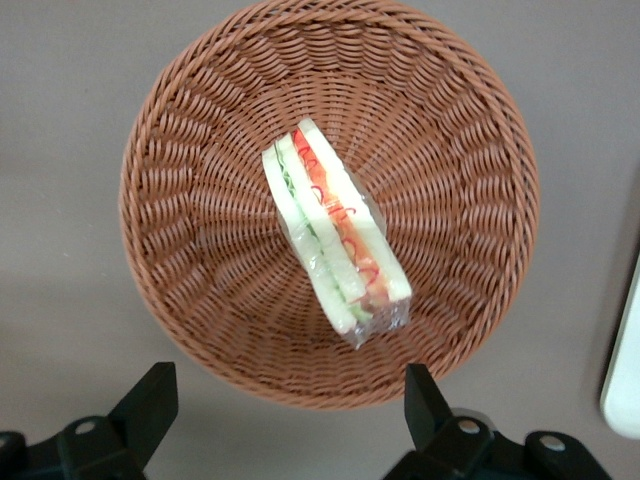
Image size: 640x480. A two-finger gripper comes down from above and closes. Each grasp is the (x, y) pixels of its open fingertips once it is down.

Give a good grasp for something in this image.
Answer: [[288, 284], [399, 210]]

